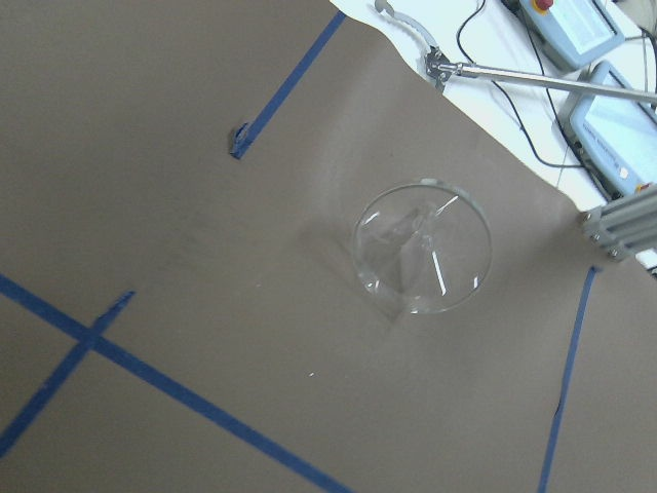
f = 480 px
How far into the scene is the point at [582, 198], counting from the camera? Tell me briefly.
Close to 75.2 cm.
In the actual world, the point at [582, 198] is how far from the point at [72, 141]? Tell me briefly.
Looks like 71.4 cm.
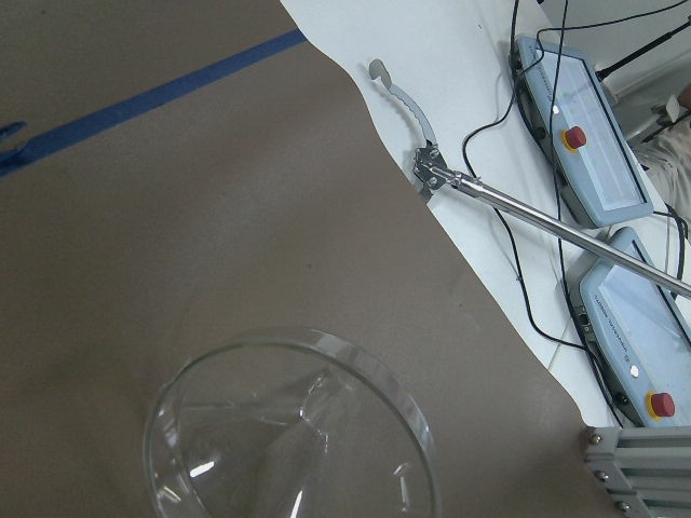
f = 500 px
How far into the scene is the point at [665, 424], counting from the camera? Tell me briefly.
Close to 60.8 cm.
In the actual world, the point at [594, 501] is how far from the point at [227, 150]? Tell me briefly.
Looks like 35.5 cm.
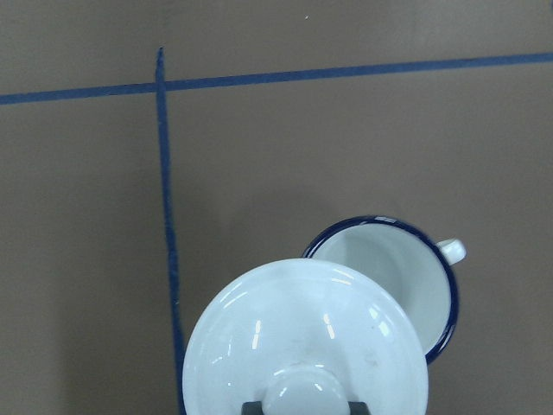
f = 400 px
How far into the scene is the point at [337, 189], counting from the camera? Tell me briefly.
Close to 38.0 cm.
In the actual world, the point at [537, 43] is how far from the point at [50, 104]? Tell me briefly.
Looks like 48.2 cm.
